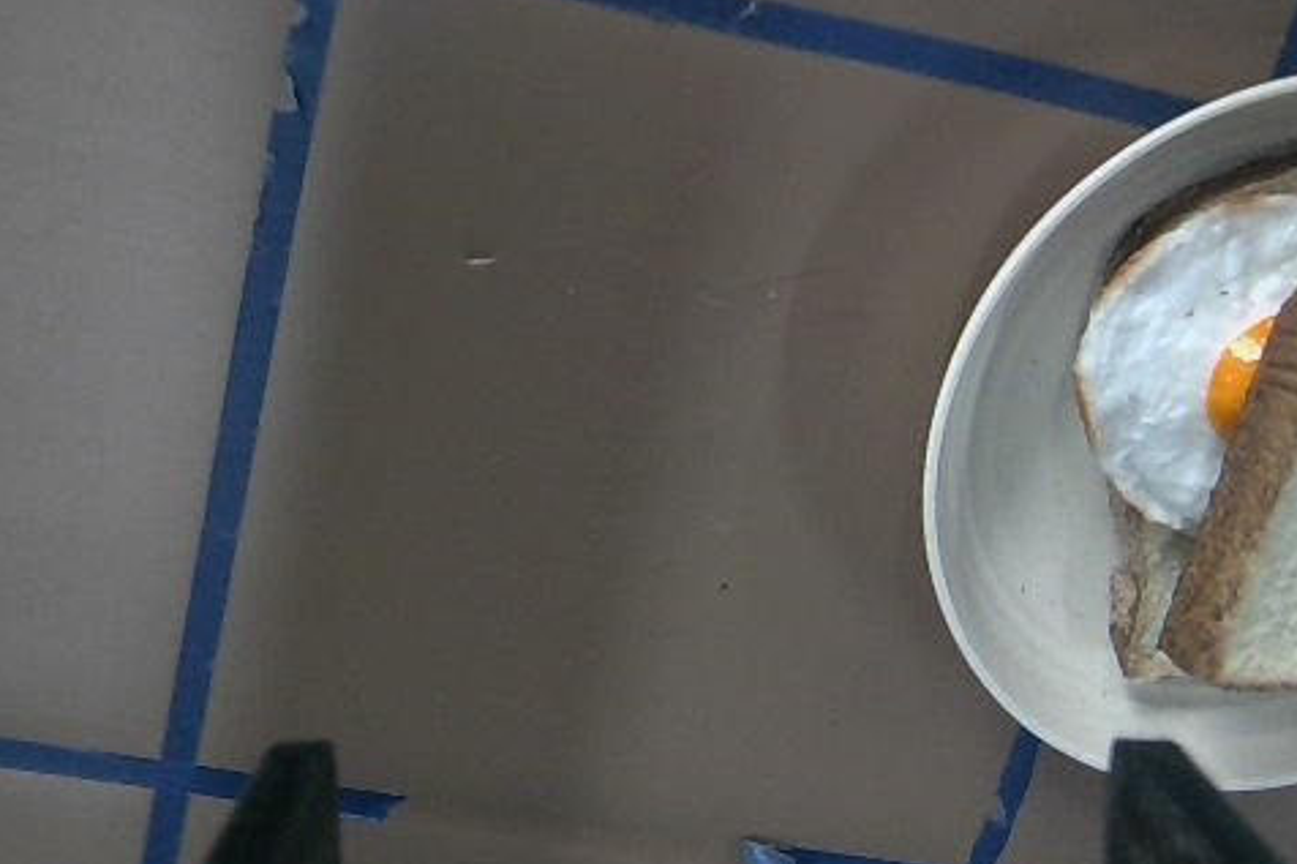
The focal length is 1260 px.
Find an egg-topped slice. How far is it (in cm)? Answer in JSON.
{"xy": [1178, 328], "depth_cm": 30.9}
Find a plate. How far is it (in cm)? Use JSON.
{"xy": [1020, 521], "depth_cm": 34.4}
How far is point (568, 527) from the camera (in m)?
0.34
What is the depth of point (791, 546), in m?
0.35
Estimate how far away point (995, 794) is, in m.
0.38
